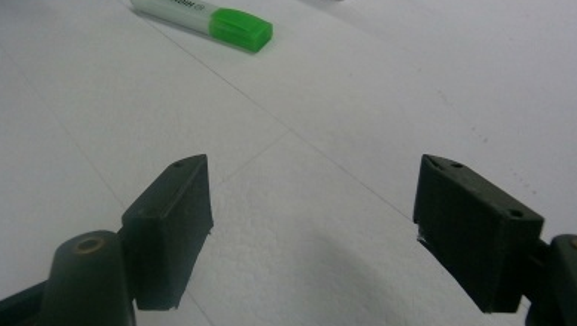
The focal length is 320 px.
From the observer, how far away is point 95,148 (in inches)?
6.98

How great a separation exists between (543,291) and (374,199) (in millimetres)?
93

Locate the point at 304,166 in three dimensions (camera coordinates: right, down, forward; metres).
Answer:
(0.009, 0.002, 0.170)

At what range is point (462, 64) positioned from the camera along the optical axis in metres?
0.216

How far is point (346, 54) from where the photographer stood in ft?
0.731

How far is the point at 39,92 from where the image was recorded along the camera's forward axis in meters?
0.203

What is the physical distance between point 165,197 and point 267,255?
0.080 meters

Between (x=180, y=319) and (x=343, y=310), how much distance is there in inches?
2.57

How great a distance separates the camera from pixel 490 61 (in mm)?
218

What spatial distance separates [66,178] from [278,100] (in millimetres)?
124

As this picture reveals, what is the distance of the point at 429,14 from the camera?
0.251 m

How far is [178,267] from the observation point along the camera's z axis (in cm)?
7.4

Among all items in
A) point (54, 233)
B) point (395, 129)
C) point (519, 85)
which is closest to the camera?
point (54, 233)

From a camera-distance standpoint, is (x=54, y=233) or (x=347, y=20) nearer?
(x=54, y=233)

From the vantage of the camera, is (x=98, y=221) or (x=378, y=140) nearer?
(x=98, y=221)

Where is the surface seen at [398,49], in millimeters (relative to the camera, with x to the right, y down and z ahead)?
(77, -80, 225)

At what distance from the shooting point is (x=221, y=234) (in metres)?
0.148

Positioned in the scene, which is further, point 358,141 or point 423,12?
point 423,12

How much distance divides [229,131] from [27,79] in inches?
5.80

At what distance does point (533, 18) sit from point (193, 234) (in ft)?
0.975

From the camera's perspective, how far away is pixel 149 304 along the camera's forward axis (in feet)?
0.230

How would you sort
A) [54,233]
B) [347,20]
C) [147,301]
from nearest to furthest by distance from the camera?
[147,301], [54,233], [347,20]

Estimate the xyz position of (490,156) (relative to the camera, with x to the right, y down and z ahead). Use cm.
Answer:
(10.8, -0.4, 17.3)
